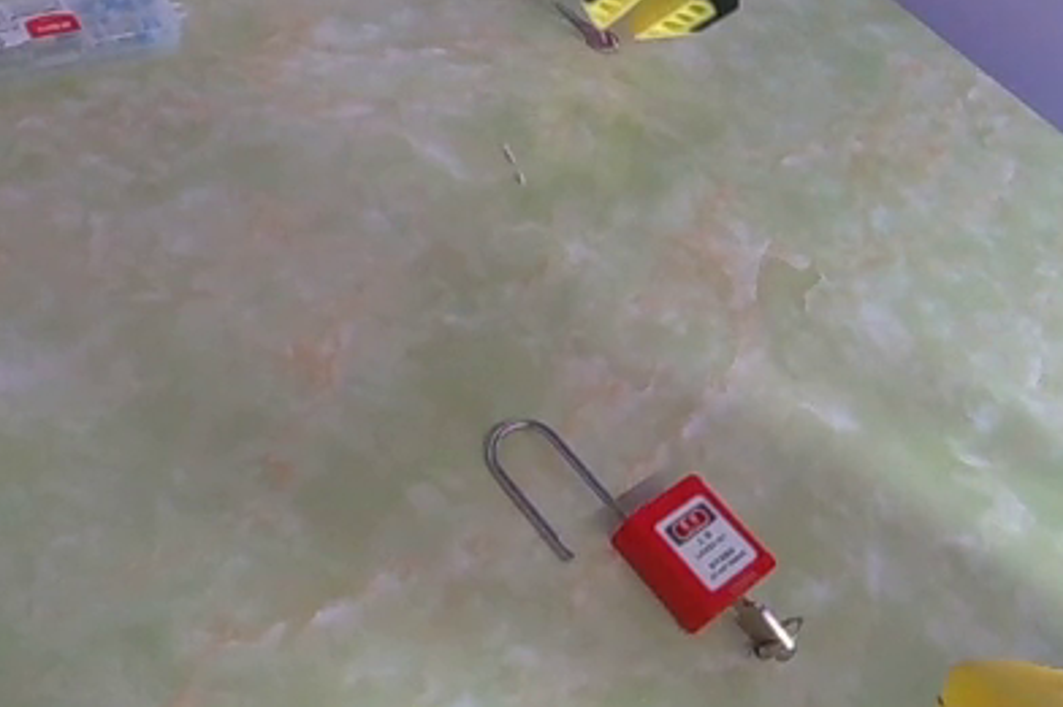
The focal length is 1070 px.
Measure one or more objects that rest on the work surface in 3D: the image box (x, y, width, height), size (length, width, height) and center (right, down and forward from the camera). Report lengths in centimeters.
red padlock: [485, 420, 315, 241]; [12.9, 4.7, 2.1]; [4.0, 6.6, 40.9] cm

